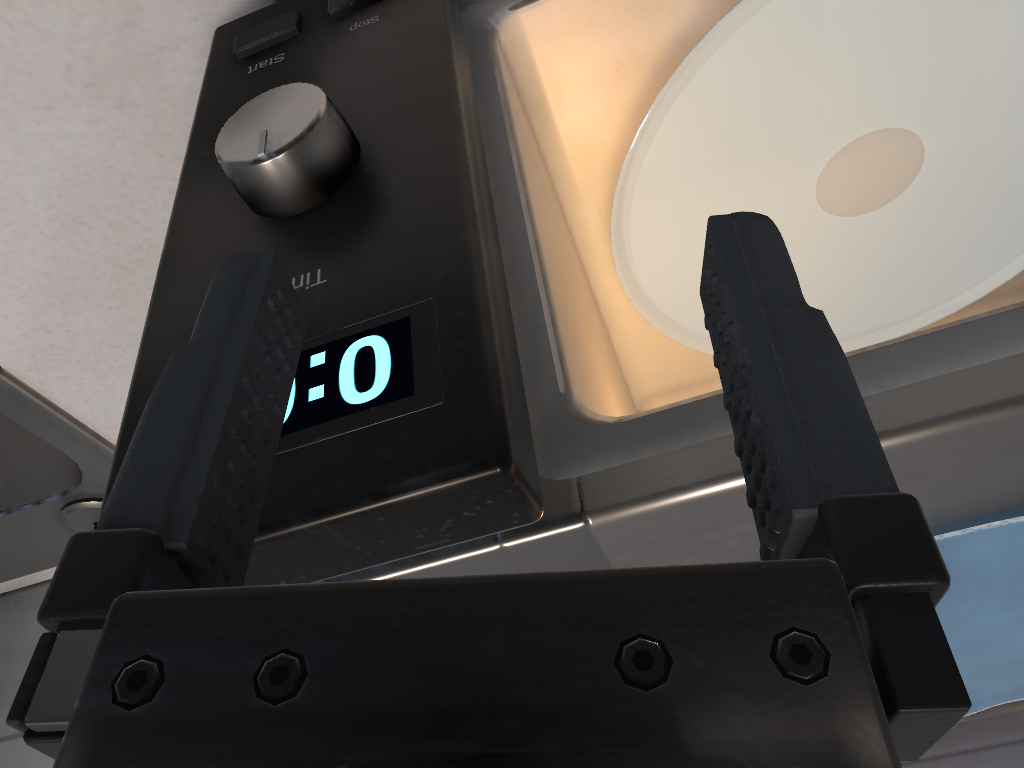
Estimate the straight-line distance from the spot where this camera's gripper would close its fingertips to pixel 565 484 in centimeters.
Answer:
7.8

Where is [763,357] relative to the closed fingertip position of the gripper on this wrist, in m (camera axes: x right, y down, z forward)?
(0.036, 0.016, -0.030)

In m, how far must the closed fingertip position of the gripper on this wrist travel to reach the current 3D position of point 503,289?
0.095

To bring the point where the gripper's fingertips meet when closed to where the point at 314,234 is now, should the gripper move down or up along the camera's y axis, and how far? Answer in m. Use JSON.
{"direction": "up", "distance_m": 0.026}

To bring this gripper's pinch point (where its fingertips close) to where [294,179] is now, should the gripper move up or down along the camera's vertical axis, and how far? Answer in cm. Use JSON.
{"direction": "up", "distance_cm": 4.3}

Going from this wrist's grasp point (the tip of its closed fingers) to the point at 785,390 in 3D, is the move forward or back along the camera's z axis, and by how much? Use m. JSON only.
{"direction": "back", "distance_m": 0.034}

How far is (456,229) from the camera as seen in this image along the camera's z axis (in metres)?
0.212

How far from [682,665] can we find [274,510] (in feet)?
0.433

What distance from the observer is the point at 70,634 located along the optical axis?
81mm

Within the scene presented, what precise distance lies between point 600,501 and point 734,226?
3.44 inches

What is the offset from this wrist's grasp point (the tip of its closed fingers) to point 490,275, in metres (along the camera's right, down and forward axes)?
(-0.003, -0.011, 0.080)

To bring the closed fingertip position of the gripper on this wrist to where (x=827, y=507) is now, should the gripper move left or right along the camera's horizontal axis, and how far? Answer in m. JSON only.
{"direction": "right", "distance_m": 0.037}

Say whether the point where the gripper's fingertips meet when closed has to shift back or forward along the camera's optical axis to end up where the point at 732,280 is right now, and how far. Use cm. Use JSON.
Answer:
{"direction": "back", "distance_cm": 2.0}

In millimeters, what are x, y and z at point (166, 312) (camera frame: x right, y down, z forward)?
(-106, -22, 234)

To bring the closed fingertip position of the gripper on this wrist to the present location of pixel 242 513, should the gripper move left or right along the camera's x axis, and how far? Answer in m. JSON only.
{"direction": "left", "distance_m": 0.034}

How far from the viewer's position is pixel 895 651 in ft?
0.241

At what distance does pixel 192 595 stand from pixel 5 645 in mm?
839

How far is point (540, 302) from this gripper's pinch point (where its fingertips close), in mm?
102

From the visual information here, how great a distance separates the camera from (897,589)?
76 mm

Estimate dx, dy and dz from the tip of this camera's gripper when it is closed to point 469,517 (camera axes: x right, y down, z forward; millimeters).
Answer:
(-7, 50, 49)
